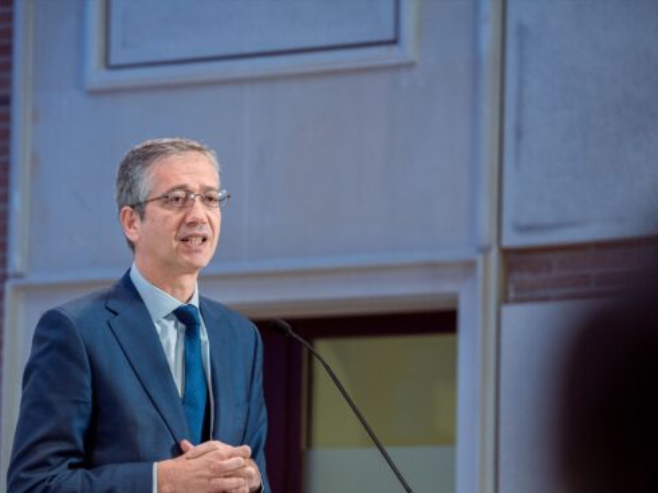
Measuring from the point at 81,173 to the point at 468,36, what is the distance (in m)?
1.83

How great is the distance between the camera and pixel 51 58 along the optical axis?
12313 millimetres

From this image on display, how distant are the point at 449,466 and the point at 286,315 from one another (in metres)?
0.93

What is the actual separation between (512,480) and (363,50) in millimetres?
1821

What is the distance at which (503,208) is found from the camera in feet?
36.2

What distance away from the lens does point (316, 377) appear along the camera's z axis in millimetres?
11956

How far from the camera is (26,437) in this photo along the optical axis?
4699mm

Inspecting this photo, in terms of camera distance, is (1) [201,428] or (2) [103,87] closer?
(1) [201,428]

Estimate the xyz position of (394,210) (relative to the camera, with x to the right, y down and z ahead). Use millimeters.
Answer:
(251, -136, 11370)

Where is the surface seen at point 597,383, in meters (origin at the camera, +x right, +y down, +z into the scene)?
(0.11, 0.06, 1.23)

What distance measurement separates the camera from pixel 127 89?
12.1m

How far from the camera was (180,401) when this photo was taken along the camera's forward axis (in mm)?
4868

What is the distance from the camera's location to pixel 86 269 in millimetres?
12023

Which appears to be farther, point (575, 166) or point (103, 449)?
point (575, 166)

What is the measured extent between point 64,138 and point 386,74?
151cm

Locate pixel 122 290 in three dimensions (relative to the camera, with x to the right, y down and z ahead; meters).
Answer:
(-0.36, 0.08, 5.13)

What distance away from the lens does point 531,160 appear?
36.0ft

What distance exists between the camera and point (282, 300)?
11.6 metres

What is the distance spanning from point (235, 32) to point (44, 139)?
3.22 ft

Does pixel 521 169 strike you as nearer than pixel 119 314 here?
No

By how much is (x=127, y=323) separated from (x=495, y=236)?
6.16 metres
